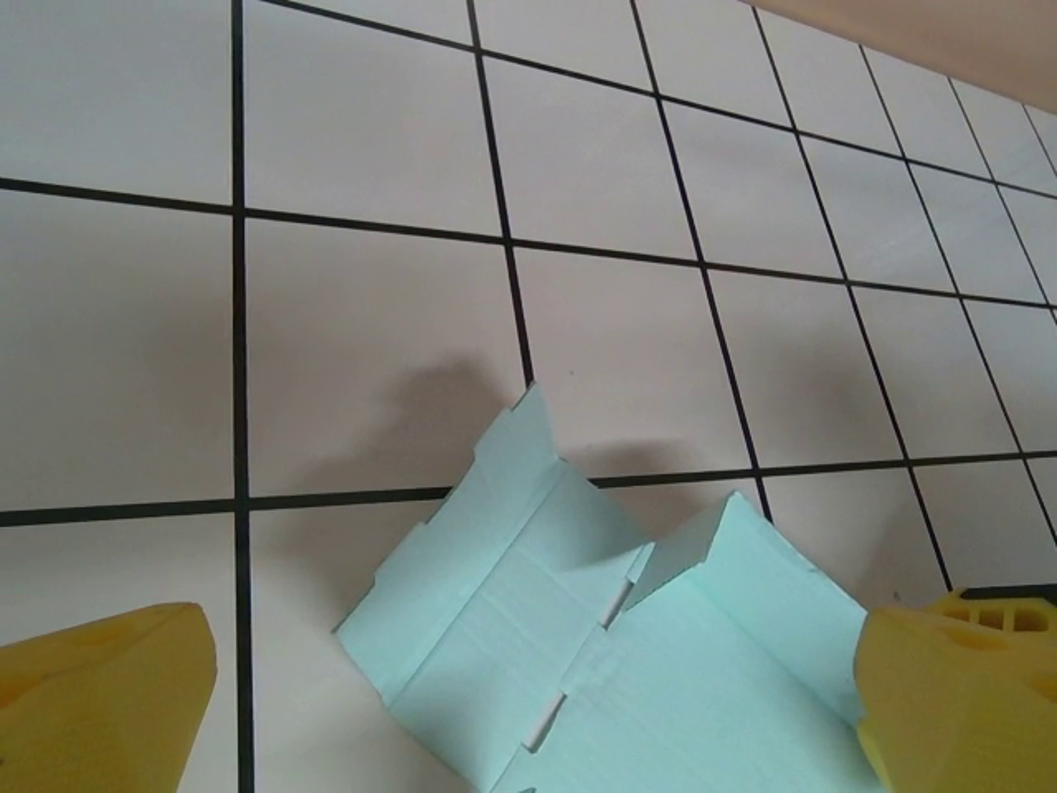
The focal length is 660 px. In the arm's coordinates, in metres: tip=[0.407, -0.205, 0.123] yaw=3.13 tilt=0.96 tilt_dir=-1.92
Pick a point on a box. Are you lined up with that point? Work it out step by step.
Box: pixel (611, 646)
Spot straight below the gripper: (362, 665)
Gap right in the picture ≈ 0.083 m
Gap up in the picture ≈ 0.007 m
Picture right, in the arm's axes = (cos(yaw), sin(yaw)) = (cos(3.13), sin(3.13)) = (-1.000, 0.012)
Picture up, in the arm's axes = (-sin(yaw), cos(yaw)) = (-0.012, -1.000)
Move = gap right · picture right + gap up · picture up = 0.083 · (-1.000, 0.012) + 0.007 · (-0.012, -1.000) = (-0.083, -0.006) m
New position = tip + move = (0.407, -0.205) + (-0.083, -0.006) = (0.324, -0.211) m
Length of the move = √((-0.083)² + (-0.006)²) = 0.083 m
Lined up (within 0.02 m)? 0.083 ≥ 0.02, so no
